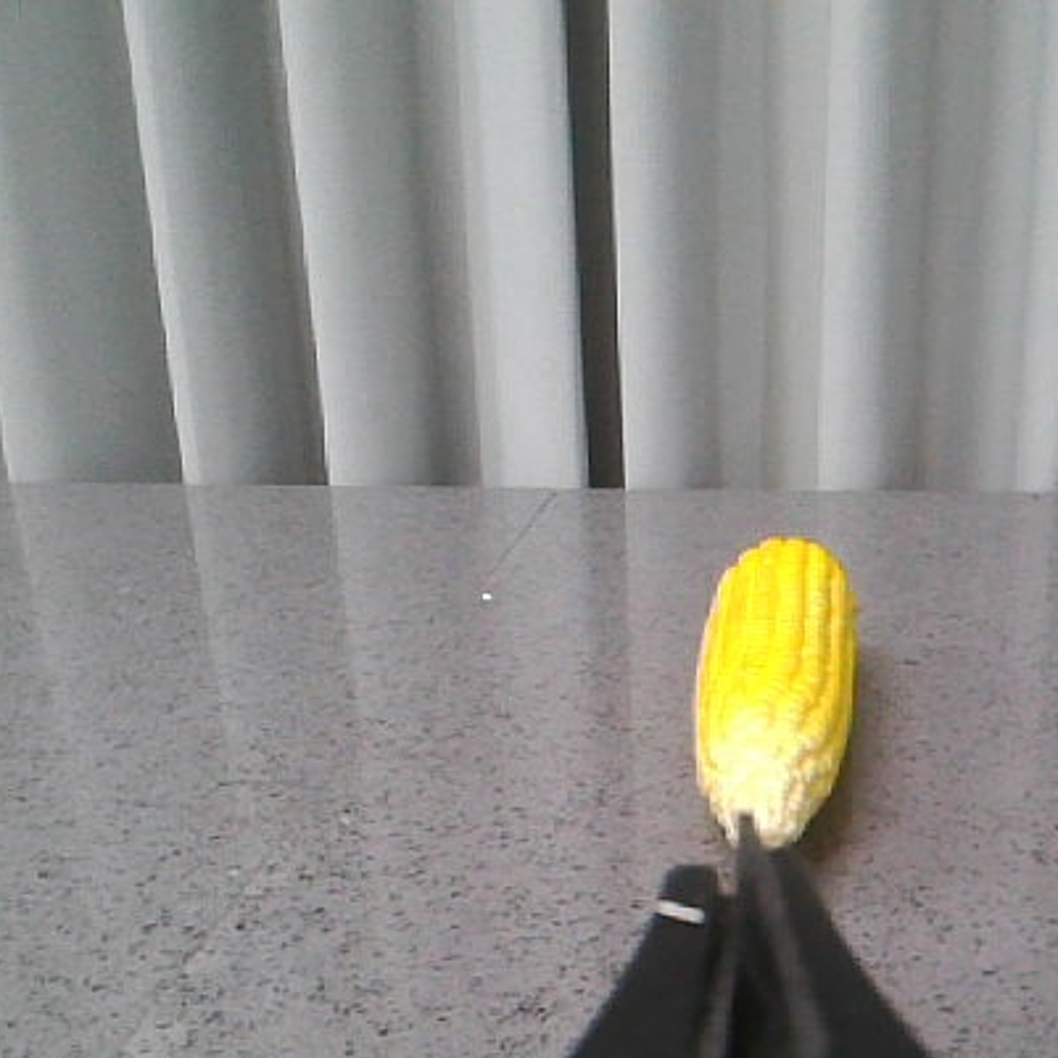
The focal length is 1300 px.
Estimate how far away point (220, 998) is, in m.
0.293
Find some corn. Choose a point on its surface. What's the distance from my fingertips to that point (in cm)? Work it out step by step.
Where the fingertips would meet: pixel (750, 959), depth ≈ 11.7 cm
Corn: pixel (774, 666), depth ≈ 36.3 cm
Forward = object depth - fingertip depth = 36.3 - 11.7 = 24.6 cm
Right of the fingertips ≈ 1.3 cm
Down from the fingertips ≈ -1.4 cm
Straight-line distance = √(forward² + right² + down²) = √(24.6² + 1.3² + (-1.4)²) = 24.7 cm
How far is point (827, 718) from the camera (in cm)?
35.1
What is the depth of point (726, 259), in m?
0.722
